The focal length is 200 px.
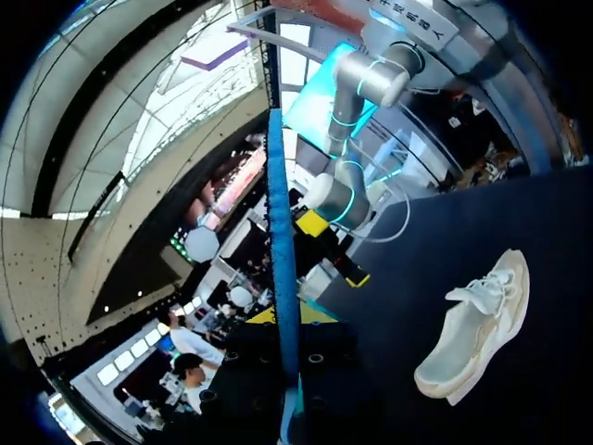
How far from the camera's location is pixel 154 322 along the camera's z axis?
16.653 ft

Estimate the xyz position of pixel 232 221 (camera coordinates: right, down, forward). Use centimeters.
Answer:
(-232.3, -22.7, 704.0)

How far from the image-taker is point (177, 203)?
18.565ft

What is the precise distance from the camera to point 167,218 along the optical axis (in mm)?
5589

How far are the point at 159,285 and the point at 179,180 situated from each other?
4.374 metres

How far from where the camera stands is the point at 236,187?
266.55 inches

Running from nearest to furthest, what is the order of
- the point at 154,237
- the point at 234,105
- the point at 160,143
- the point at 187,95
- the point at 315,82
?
the point at 315,82, the point at 187,95, the point at 160,143, the point at 234,105, the point at 154,237

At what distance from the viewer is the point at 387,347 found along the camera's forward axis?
386 millimetres

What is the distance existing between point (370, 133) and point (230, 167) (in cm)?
495.2

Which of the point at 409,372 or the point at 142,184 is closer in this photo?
the point at 409,372

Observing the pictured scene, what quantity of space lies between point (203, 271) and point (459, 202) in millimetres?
7615

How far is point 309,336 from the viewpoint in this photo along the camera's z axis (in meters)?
0.074

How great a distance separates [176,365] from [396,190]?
250.8cm

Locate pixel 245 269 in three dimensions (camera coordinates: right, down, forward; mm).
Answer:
(-1608, 1366, 6135)

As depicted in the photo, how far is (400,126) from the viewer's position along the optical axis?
6.730 feet

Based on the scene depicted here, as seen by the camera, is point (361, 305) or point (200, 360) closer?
point (361, 305)

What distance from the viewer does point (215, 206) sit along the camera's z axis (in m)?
6.668

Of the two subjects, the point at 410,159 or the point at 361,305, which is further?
the point at 410,159

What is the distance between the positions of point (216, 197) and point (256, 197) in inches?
58.70

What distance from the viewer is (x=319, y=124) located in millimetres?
1555

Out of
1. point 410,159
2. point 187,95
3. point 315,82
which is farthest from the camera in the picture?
point 187,95

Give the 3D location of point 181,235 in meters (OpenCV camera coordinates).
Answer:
(-4.137, 0.317, 6.303)

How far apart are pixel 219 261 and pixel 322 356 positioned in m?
7.256
